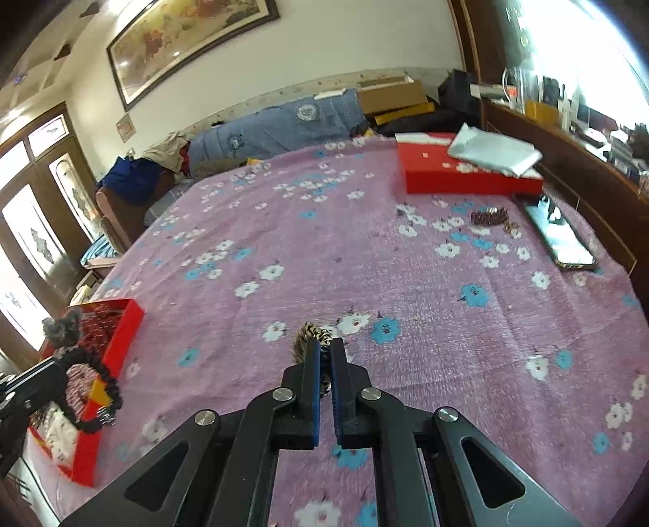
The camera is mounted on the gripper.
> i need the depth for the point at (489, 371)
142 millimetres
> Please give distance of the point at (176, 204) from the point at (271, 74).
1507 millimetres
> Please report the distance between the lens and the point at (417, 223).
280 millimetres
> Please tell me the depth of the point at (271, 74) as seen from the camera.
1341 millimetres
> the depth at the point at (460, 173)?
286 millimetres
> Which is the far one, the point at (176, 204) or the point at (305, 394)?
the point at (176, 204)
